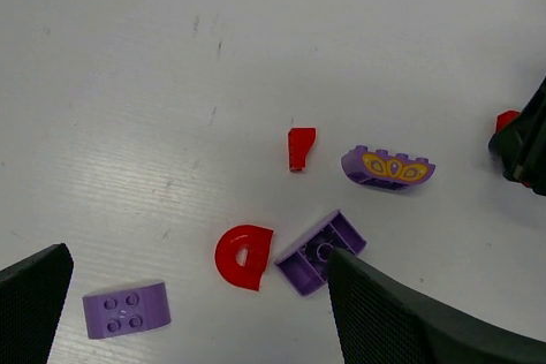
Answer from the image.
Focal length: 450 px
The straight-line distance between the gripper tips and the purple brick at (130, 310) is 7.7 inches.
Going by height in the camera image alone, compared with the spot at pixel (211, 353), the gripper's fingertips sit higher.
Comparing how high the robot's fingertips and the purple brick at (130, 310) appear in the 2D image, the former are higher.
